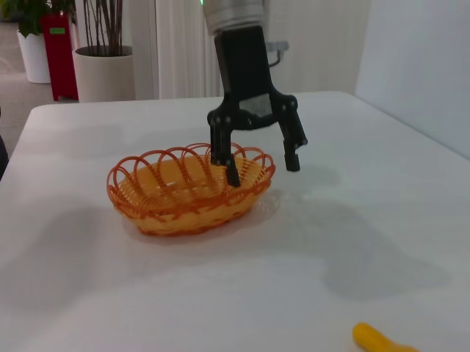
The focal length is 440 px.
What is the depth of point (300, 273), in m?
0.388
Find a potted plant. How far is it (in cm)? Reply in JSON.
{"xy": [103, 64], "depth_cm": 217.8}
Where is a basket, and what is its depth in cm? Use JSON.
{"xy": [170, 191], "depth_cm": 50.3}
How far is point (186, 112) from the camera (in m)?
0.797
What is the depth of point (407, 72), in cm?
75.3
